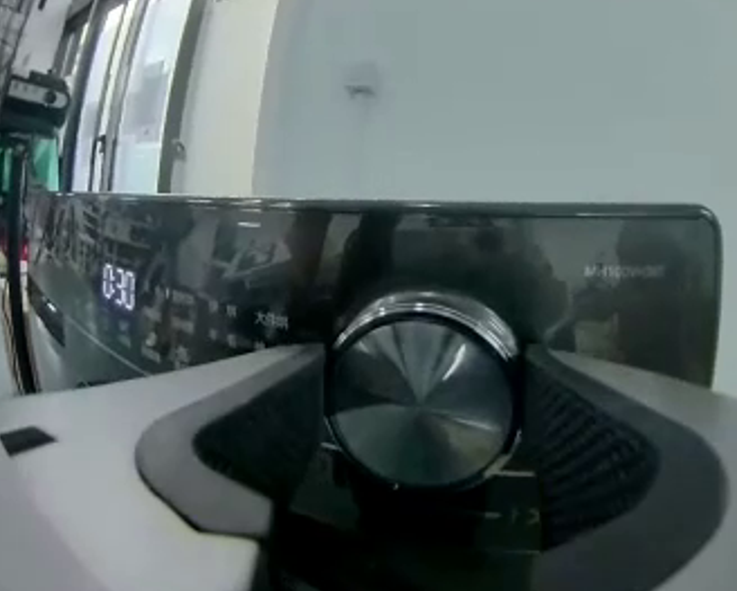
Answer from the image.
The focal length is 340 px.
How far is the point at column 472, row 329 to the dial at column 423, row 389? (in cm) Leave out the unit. 2.3
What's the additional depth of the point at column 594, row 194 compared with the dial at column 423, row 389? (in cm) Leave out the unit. 59.4
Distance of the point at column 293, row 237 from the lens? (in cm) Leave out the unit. 12.0
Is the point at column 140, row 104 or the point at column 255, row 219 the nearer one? point at column 255, row 219
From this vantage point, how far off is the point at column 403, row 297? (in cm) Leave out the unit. 10.5
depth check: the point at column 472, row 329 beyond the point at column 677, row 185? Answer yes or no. No
